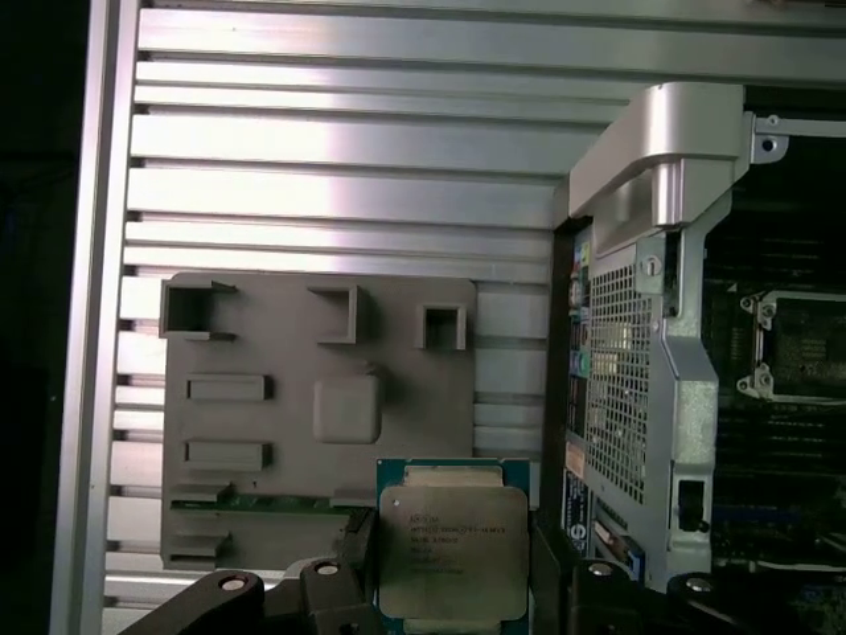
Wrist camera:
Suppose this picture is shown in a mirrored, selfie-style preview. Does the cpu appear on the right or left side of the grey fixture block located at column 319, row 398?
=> Left.
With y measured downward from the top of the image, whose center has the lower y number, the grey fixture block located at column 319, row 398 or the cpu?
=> The grey fixture block.
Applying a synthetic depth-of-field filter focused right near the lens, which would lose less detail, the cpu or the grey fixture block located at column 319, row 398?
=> The cpu.
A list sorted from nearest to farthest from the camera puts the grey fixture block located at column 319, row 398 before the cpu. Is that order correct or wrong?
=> Wrong.
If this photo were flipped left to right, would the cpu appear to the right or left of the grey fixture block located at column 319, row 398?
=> Left.
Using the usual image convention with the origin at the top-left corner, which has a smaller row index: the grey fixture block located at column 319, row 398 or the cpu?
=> The grey fixture block.
